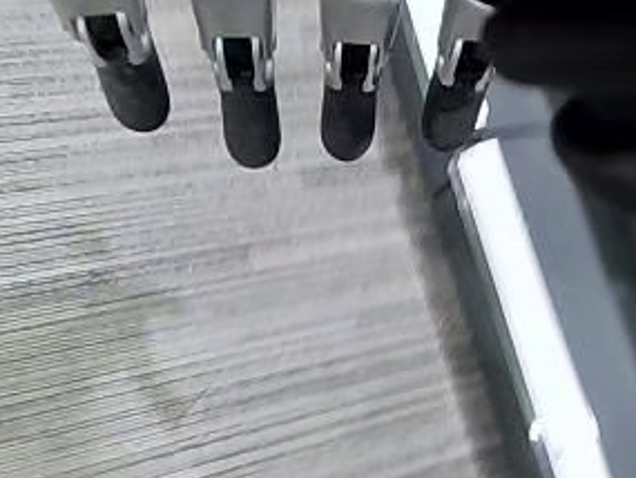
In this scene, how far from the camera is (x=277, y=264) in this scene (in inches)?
22.75

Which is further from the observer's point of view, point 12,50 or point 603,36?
point 12,50

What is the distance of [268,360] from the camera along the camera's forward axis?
0.555m

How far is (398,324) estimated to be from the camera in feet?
1.940

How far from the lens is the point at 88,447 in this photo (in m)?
0.509

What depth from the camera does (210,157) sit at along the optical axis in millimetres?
588

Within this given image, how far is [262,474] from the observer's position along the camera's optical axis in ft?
1.752

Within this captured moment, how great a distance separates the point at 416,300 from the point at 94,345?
26.4 centimetres

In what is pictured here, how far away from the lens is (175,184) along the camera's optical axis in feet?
1.881

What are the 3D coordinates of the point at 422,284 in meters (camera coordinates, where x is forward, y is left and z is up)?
(0.607, -0.092, -0.041)

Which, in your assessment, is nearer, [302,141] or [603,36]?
[603,36]

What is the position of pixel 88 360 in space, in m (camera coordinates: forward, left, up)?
(0.523, 0.170, -0.091)

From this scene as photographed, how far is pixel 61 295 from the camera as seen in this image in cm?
53.0

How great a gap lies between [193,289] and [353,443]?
0.178 meters

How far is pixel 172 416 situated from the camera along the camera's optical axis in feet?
1.732

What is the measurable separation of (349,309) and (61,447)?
242 mm

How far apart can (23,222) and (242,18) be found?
43.7 centimetres

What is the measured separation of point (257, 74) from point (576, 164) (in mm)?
117

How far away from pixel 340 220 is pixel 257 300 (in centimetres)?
10.2

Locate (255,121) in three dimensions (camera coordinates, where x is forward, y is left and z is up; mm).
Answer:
(190, 17, 31)

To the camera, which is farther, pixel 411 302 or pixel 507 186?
pixel 411 302

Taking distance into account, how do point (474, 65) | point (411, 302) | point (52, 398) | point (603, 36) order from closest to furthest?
point (603, 36), point (474, 65), point (52, 398), point (411, 302)

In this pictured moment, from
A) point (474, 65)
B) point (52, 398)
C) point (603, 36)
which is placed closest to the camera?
point (603, 36)
